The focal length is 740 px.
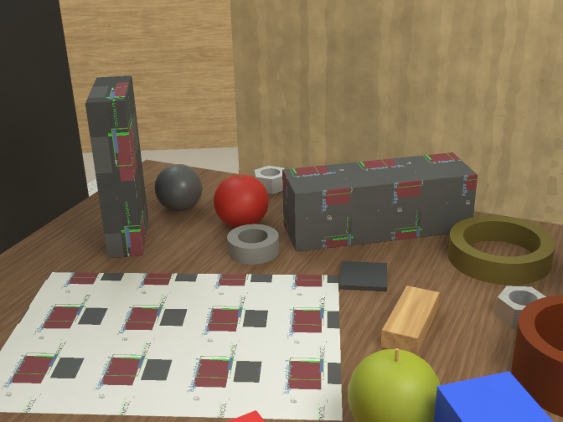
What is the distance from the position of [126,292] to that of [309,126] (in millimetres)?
605

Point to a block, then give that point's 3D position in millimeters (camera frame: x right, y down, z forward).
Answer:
[410, 320], at (112, 95, 641)

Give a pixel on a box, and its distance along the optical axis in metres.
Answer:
(376, 200), 0.781 metres

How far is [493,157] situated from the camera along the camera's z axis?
1143 mm

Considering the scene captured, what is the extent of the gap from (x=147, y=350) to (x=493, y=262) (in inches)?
13.25

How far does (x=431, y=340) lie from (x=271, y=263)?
0.646ft

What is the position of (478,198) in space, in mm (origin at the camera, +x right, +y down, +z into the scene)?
(314, -21, 1180)

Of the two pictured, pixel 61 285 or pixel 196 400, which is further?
pixel 61 285

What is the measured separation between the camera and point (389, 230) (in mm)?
800

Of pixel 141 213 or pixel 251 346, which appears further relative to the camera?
pixel 141 213

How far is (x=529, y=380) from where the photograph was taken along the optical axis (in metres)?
0.570

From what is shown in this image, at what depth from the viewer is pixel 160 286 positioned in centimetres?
73.2

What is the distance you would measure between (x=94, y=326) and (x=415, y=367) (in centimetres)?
30.7

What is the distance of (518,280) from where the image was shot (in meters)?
0.720

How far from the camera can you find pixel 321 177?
2.605ft

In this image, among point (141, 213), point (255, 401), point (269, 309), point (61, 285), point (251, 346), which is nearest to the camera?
point (255, 401)

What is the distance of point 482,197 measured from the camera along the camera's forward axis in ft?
3.863

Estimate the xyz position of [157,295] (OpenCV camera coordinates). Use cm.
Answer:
(-12.1, 8.2, 71.9)

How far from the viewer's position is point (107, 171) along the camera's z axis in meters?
0.742
